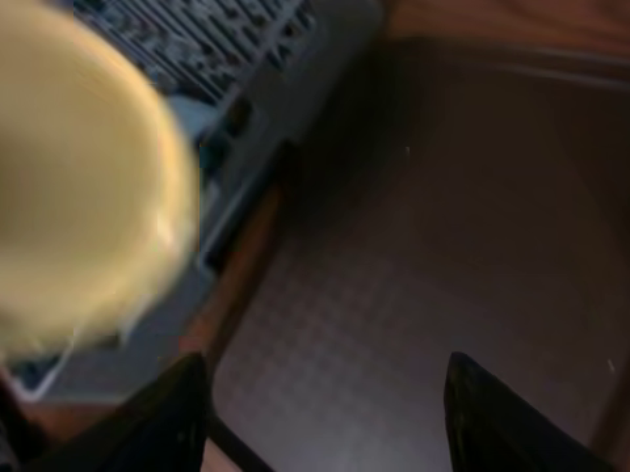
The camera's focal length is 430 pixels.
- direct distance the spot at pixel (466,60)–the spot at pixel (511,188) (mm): 126
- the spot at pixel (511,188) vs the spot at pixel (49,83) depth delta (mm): 98
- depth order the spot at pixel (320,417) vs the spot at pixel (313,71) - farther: spot at pixel (313,71)
